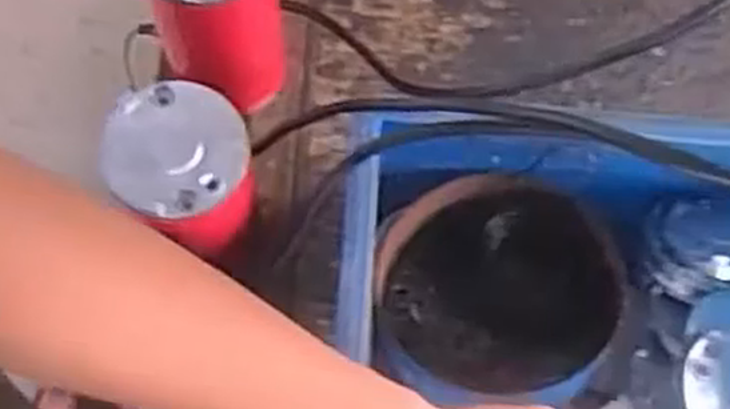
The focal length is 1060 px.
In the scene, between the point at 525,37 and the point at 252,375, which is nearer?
the point at 252,375

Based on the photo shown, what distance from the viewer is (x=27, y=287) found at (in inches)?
14.98

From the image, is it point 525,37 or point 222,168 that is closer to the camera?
point 222,168

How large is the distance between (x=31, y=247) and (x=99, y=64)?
1411mm

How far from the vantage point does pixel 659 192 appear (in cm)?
66.7

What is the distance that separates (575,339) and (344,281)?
185mm

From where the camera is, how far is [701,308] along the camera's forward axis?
2.068ft

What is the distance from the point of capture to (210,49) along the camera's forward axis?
72.2 centimetres

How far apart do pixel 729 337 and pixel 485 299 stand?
6.06 inches

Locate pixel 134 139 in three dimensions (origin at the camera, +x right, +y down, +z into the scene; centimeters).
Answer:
(-12.1, -3.4, 55.9)

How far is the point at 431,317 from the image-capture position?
25.70 inches

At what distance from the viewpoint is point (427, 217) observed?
2.172ft

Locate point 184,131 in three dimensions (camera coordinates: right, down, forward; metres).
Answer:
(-0.095, -0.039, 0.562)

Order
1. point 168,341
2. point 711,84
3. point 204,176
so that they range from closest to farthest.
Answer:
point 168,341
point 204,176
point 711,84

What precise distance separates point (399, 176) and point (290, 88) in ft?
0.51

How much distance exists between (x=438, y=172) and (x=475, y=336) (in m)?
0.10

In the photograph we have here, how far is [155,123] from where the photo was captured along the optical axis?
0.56m

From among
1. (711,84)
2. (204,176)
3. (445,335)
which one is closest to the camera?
(204,176)

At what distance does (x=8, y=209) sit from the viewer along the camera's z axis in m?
0.37

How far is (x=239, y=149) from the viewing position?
1.841ft

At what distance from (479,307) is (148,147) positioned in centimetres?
24.3

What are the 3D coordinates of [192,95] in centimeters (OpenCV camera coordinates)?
(-9.2, -5.9, 57.0)

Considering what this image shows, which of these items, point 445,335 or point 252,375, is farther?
point 445,335
